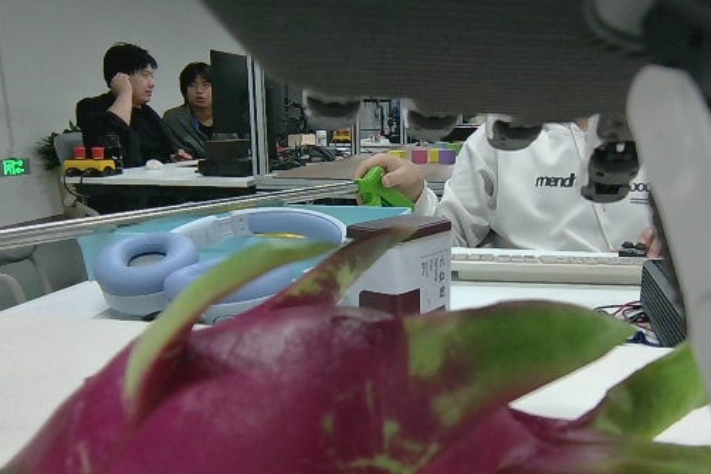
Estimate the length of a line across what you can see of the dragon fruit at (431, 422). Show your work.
True size ≈ 14.7 cm
Edge pixels: (47, 422), (673, 422)
Size in pixels = 673 − 47 = 626 px
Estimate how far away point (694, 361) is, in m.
0.167
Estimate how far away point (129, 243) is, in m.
0.562
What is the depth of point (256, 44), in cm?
8.5
